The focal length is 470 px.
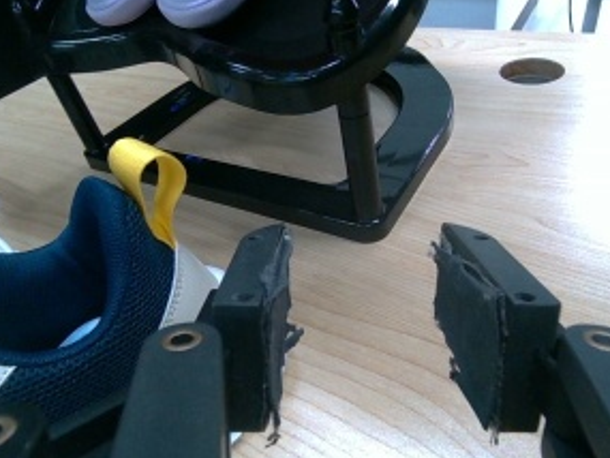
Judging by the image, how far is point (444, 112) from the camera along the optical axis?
0.33 metres

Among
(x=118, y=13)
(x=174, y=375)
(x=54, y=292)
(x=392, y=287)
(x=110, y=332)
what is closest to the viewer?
(x=174, y=375)

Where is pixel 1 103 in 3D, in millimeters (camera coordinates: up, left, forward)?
(143, 347, 545)

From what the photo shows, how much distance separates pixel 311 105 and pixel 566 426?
0.556 feet

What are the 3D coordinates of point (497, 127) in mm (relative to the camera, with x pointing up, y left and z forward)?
(72, -136, 323)

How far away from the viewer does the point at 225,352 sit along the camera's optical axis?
2.94 inches

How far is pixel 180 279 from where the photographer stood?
16.6 cm

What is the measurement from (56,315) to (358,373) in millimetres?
127

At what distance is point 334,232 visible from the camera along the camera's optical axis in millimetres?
270

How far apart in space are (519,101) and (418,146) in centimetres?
10.2

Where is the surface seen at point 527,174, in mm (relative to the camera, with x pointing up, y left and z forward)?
(34, -137, 280)

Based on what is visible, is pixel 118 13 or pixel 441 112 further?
pixel 441 112

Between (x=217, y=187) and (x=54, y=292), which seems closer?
(x=54, y=292)

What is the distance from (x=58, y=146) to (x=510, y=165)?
382 mm

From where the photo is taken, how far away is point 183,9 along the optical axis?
0.23 metres

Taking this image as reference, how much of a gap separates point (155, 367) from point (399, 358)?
0.16 metres

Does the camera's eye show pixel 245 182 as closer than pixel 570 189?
No

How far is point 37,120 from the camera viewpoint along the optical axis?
0.49 meters

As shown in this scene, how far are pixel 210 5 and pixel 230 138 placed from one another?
6.29 inches

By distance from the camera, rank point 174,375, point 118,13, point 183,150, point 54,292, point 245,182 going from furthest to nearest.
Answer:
point 183,150, point 245,182, point 118,13, point 54,292, point 174,375

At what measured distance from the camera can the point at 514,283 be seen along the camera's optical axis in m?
0.07

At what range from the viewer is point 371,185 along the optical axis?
0.24m

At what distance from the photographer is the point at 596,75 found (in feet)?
1.15
